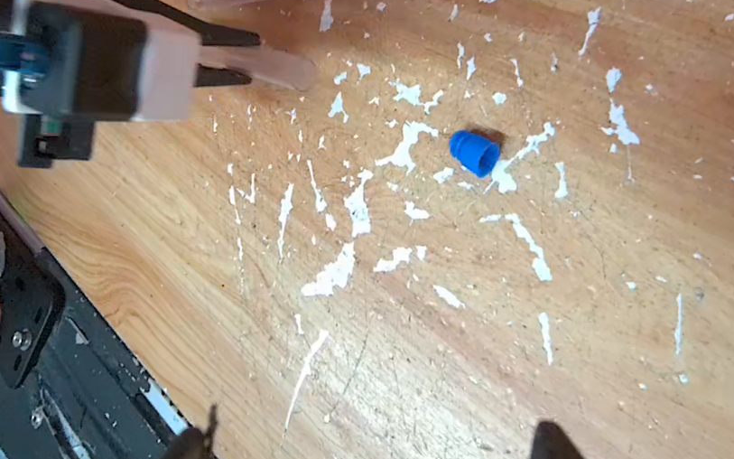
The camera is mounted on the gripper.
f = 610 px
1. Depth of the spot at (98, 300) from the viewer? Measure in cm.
I'd say 42.3 cm.
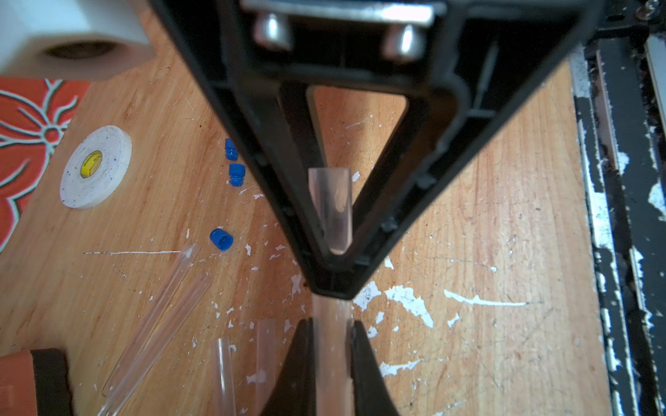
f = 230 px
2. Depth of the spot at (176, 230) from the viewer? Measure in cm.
I'd say 26.7 cm.
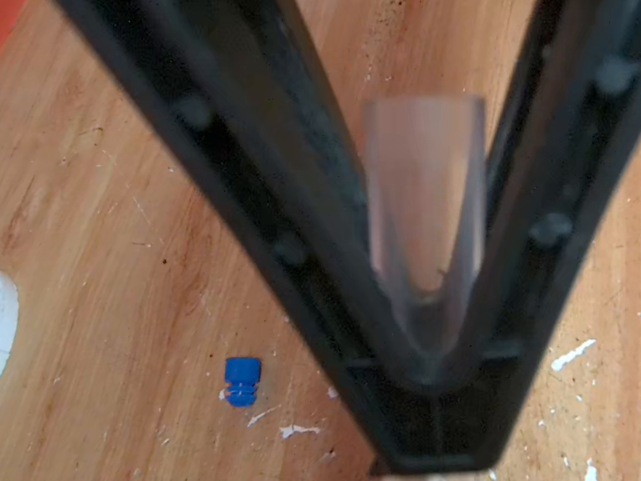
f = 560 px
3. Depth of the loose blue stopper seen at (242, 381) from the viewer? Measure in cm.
I'd say 27.3 cm.
